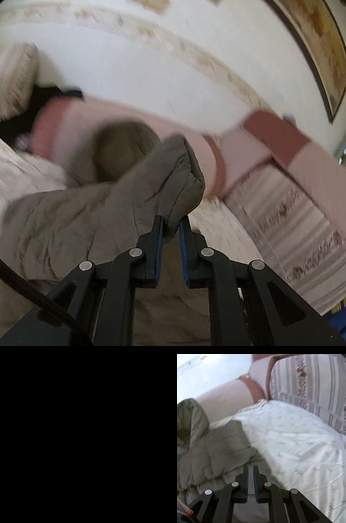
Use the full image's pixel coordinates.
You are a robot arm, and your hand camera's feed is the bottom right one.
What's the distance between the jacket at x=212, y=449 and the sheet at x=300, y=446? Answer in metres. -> approximately 0.266 m
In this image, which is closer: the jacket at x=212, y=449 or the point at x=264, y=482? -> the point at x=264, y=482
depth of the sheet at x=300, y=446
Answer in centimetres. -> approximately 25.5 cm
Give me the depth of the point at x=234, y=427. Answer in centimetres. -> approximately 27.6 cm
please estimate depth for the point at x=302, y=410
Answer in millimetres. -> approximately 390 mm
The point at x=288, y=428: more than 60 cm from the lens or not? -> no
